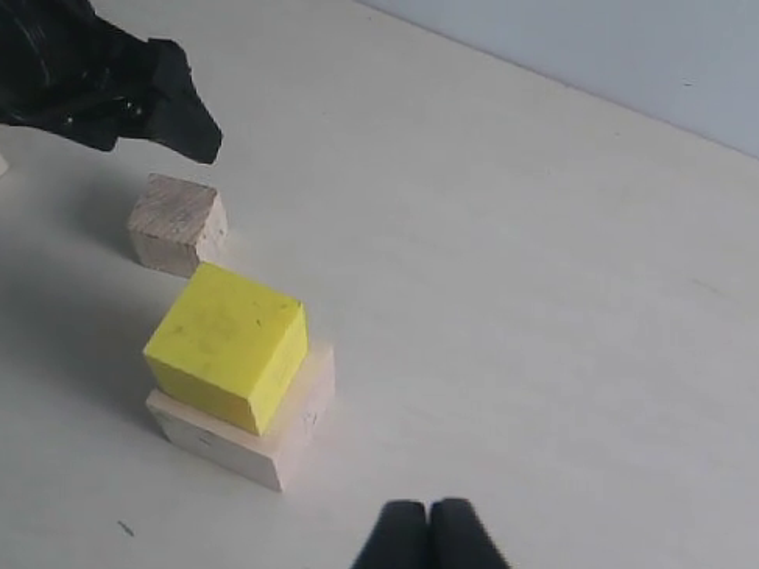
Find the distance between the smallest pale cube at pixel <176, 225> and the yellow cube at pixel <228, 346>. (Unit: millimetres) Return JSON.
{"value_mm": 182}
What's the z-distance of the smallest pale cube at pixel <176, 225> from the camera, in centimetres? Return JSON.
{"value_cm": 53.9}
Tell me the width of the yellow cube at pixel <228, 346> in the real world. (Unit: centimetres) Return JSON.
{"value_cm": 7.7}
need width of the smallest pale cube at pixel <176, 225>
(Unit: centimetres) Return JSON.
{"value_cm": 6.8}
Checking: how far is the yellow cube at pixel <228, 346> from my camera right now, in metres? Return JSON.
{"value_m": 0.395}
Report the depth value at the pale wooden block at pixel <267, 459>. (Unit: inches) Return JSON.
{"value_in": 17.4}
